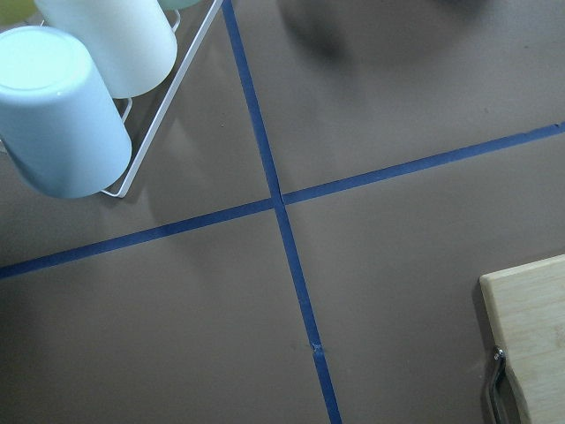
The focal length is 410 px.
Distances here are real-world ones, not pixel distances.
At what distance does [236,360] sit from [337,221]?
0.150 metres

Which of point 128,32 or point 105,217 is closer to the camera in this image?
point 128,32

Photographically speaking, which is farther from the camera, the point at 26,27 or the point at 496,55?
the point at 496,55

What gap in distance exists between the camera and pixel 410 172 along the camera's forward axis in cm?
36.7

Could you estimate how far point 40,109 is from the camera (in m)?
0.214

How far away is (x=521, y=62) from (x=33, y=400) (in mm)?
527

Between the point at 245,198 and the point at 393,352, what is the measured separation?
0.611ft

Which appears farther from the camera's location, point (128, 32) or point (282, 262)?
point (282, 262)

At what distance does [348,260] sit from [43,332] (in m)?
0.271

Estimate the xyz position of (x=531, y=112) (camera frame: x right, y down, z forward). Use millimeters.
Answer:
(226, -93, 372)

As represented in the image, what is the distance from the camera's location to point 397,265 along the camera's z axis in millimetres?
362

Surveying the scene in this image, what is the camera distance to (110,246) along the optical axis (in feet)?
1.178

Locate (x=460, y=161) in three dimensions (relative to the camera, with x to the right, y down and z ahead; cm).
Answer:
(15.9, -4.8, 36.9)

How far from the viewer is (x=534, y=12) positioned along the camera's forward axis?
0.377 m

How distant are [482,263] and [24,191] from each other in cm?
40.9

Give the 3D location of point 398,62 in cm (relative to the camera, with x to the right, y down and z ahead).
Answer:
(10.5, -13.8, 37.3)

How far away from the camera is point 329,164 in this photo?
0.367 metres

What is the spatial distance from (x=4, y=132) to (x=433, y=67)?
0.336 meters

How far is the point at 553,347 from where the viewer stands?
0.349m

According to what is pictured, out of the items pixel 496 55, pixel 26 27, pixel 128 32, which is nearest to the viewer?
pixel 26 27

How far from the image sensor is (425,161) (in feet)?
1.208

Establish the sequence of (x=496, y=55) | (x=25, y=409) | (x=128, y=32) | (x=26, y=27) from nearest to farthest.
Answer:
(x=26, y=27), (x=128, y=32), (x=25, y=409), (x=496, y=55)

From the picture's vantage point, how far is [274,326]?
358mm
